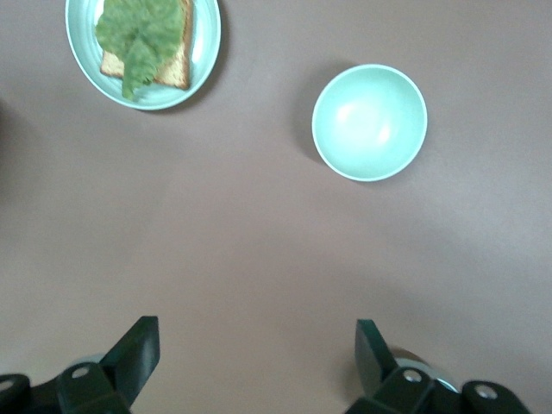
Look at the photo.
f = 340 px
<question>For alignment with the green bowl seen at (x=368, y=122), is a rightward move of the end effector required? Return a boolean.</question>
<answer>True</answer>
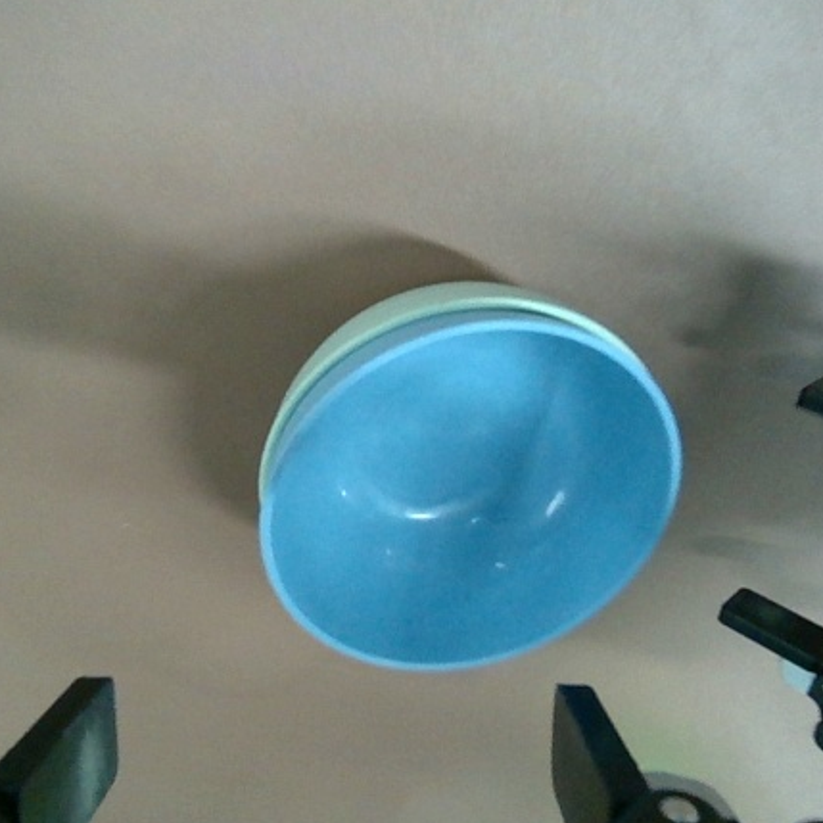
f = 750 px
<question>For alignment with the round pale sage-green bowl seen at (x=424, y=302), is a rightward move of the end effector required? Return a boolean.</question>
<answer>True</answer>
